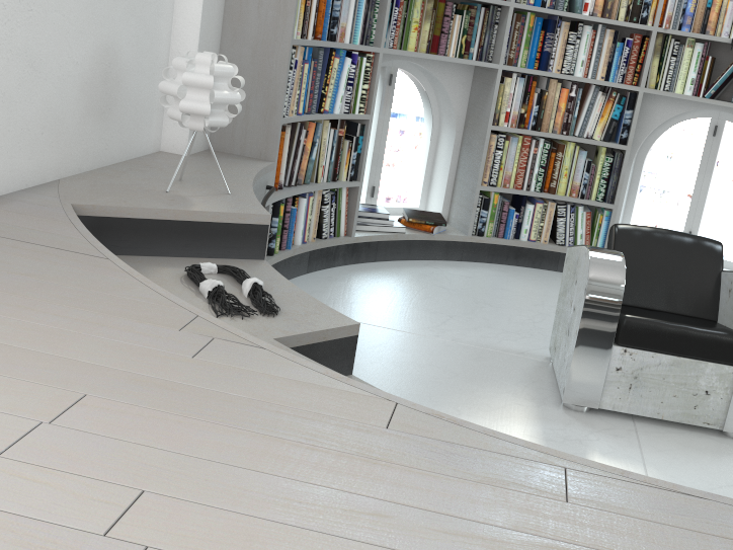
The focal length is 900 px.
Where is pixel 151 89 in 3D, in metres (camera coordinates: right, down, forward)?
(-0.94, -0.81, 3.92)

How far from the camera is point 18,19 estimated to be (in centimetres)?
284

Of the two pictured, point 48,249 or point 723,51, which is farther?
point 723,51

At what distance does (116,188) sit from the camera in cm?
330

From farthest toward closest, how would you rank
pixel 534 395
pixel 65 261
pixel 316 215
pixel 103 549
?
pixel 316 215 > pixel 534 395 > pixel 65 261 > pixel 103 549

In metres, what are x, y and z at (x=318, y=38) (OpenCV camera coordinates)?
(-0.25, -1.21, 4.59)

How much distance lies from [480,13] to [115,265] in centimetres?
366

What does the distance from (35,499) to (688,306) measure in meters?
3.27

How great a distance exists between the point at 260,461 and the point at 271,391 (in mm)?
288

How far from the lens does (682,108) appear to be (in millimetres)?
5879

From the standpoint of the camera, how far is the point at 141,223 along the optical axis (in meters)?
3.11

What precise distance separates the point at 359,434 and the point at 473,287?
3672 millimetres

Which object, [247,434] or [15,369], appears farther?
[15,369]

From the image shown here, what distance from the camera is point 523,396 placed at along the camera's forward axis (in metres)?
3.81

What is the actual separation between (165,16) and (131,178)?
2.81ft

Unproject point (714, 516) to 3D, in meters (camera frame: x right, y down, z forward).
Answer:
(0.62, 0.43, 1.59)

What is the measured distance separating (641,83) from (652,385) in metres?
2.61

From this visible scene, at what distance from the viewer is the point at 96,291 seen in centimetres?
223

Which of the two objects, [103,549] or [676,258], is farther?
[676,258]

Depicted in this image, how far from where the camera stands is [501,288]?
17.6 ft

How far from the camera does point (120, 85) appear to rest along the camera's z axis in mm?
3629

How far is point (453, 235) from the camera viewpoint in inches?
227

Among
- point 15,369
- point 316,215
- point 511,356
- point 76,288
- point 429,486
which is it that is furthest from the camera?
point 316,215
